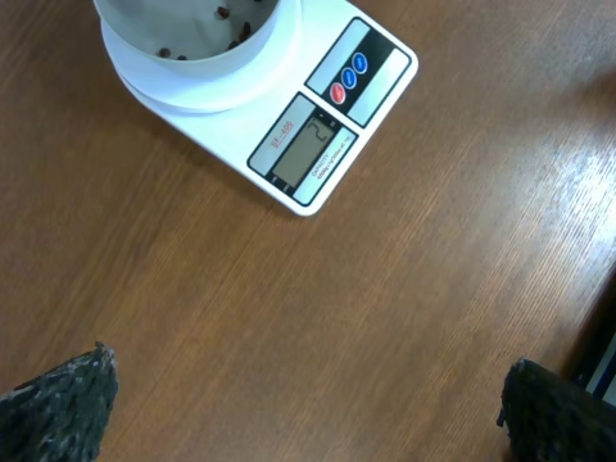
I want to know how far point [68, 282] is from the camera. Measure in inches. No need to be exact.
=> Estimated at 13 inches.
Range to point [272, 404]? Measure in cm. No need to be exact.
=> Around 31 centimetres.
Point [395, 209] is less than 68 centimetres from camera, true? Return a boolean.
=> True
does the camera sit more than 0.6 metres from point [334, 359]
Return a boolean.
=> False
